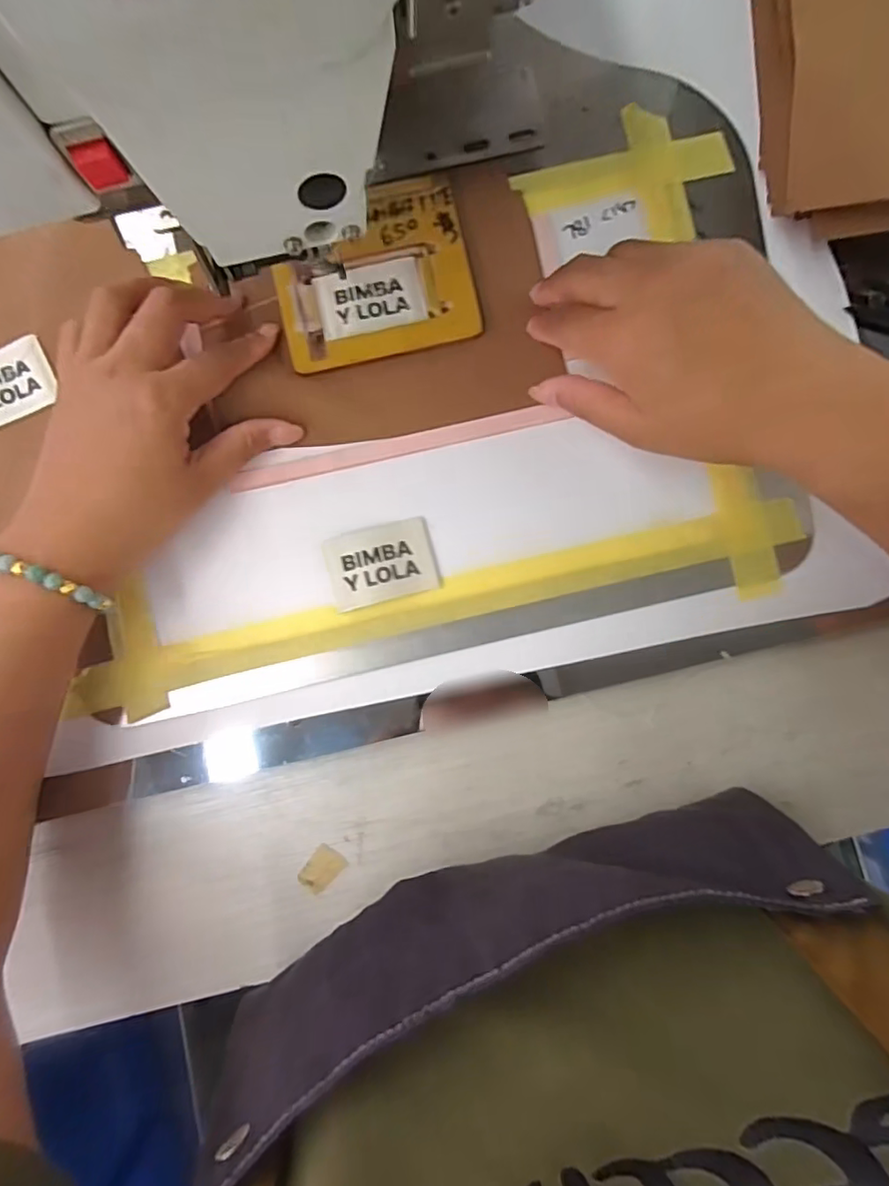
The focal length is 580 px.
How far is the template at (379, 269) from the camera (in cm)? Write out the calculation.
Edge pixels: (276, 297), (467, 253)
Real size: about 10.7 cm
Size in pixels = sqrt((467 - 276)^2 + (297 - 253)^2) = 196 px
Depth = focal length * real size / size in pixels = 580 * 10.7 / 196 = 31.7 cm
